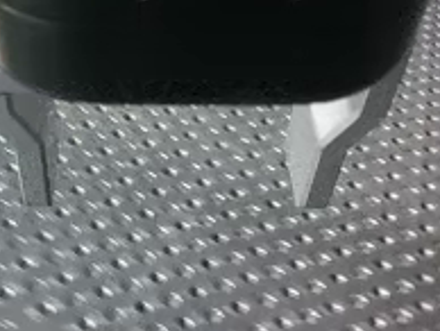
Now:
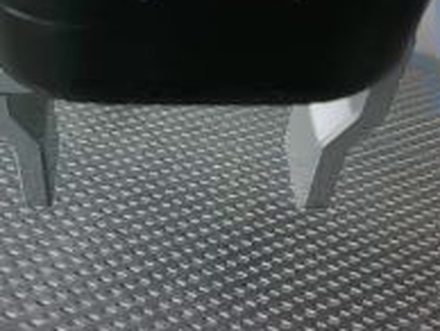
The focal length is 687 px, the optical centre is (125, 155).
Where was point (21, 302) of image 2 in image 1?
[107, 299]
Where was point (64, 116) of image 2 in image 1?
hidden
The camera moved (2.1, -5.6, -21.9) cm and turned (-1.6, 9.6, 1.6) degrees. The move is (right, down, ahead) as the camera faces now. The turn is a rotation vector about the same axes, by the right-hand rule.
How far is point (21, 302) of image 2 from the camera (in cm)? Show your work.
Match in image 1: (107, 299)
Lens distortion: small
Corrected for the turn = (107, 299) rotated by (1.6, -9.6, -1.6) degrees = (-6, 284)
Disparity in x = -6 − 21 = -27 px
Pixels from centre = -6 − 125 = -131 px
Depth = (focal length × move right − pixels from centre × move ahead) ÷ disparity = (687 × 2.1 − (-131) × (-21.9)) ÷ (-27) = (1442.7 − 2868.9) ÷ (-27) = -1426.2 ÷ (-27) = 52.8 cm
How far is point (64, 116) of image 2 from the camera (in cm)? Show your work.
Match in image 1: hidden, so can't triangulate
Depth ≈ 73.1 cm
